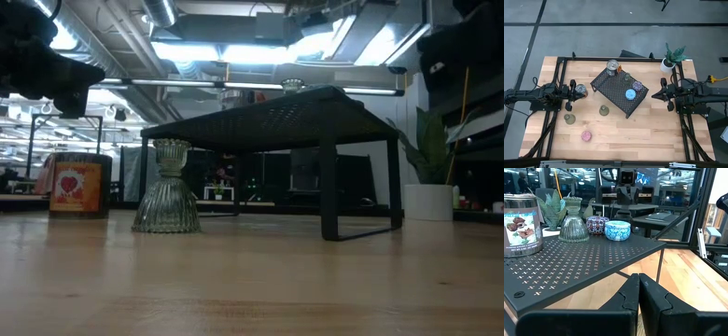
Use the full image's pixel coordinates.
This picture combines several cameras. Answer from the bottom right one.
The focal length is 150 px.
- the silver tin at (508, 224) offset from gripper (L/R) (mm): left: 178
- the silver tin at (508, 224) vertical displacement from end effector boresight, wrist camera (mm): up: 21
